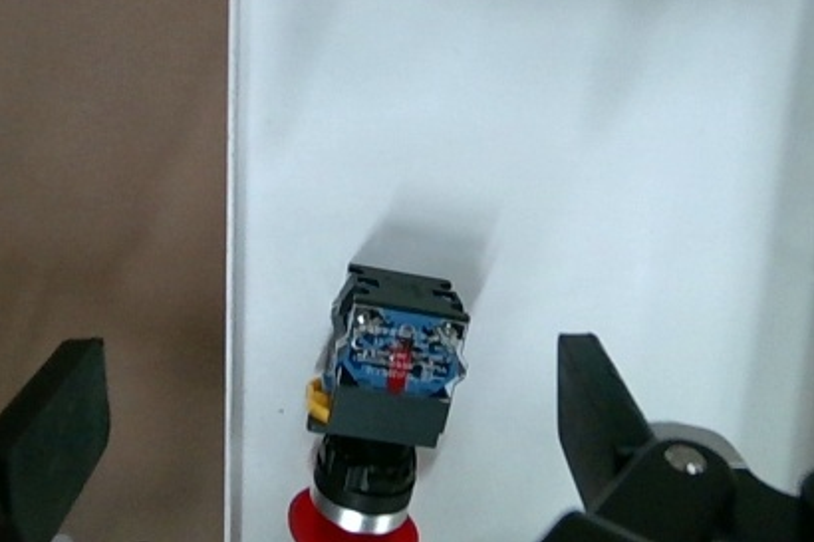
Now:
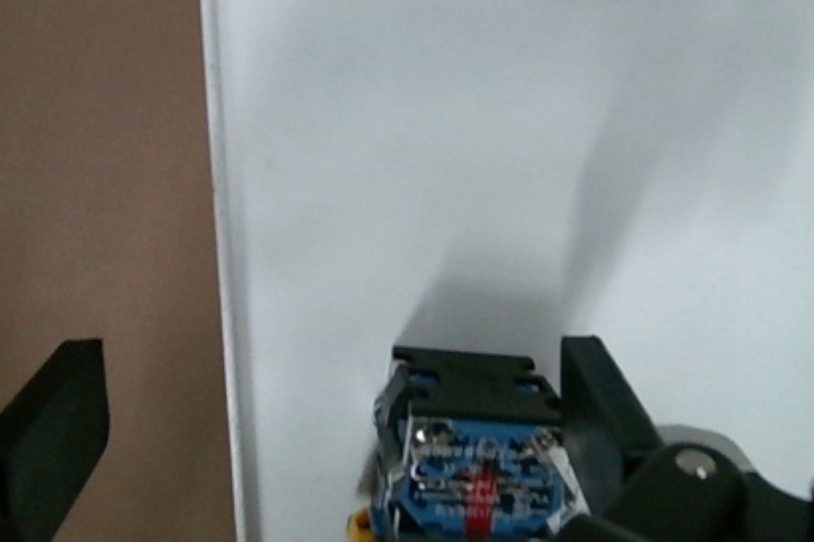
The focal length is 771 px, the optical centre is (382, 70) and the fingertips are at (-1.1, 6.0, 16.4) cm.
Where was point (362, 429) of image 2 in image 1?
[322, 322]
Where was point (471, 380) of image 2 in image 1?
[402, 287]
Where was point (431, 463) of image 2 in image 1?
[366, 338]
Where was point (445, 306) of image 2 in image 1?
[389, 238]
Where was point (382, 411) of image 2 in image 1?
[336, 306]
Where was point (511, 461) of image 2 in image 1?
[422, 341]
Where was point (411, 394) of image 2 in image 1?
[356, 290]
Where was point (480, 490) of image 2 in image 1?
[399, 359]
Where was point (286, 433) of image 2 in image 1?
[267, 319]
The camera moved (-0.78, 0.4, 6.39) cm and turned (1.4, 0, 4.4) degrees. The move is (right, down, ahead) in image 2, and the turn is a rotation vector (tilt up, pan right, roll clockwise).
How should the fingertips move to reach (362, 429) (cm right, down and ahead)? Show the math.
In image 1: (322, 322)
Lens distortion: small
With the camera's turn undone = (322, 322) rotated by (-1.4, 0, -4.4) degrees = (342, 347)
Shift in y = 347 - 429 = -82 px
Pixels from centre = 347 - 70 = 277 px
Depth = (focal length * move down - pixels from centre * move ahead) / shift = (771 * 0.4 - 277 * 6.39) / (-82) = (308.4 - 1770.03) / (-82) = -1461.63 / (-82) = 17.8 cm
Right of the camera = (x - centre x) * depth / focal length = (362 - 382) * 17.8 / 771 = -0.5 cm
Down from the camera = (y - centre y) * depth / focal length = (429 - 70) * 17.8 / 771 = 8.3 cm
From the fingertips = (right, down, depth) - fingertips = (-0.5, 8.3, 17.8) - (-1.1, 6.0, 16.4) = (0.6, 2.3, 1.4) cm
Between the fingers? no
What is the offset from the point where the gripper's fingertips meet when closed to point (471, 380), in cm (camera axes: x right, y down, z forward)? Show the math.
In image 1: (402, 287)
Lens distortion: small
With the camera's turn undone = (402, 287) rotated by (-1.4, 0, -4.4) degrees = (420, 305)
Shift in y = 305 - 380 = -75 px
Pixels from centre = 305 - 70 = 235 px
Depth = (focal length * move down - pixels from centre * move ahead) / shift = (771 * 0.4 - 235 * 6.39) / (-75) = (308.4 - 1501.65) / (-75) = -1193.25 / (-75) = 15.9 cm
Right of the camera = (x - centre x) * depth / focal length = (471 - 382) * 15.9 / 771 = 1.8 cm
Down from the camera = (y - centre y) * depth / focal length = (380 - 70) * 15.9 / 771 = 6.4 cm
From the fingertips = (right, down, depth) - fingertips = (1.8, 6.4, 15.9) - (-1.1, 6.0, 16.4) = (2.9, 0.4, -0.5) cm
Between the fingers? maybe
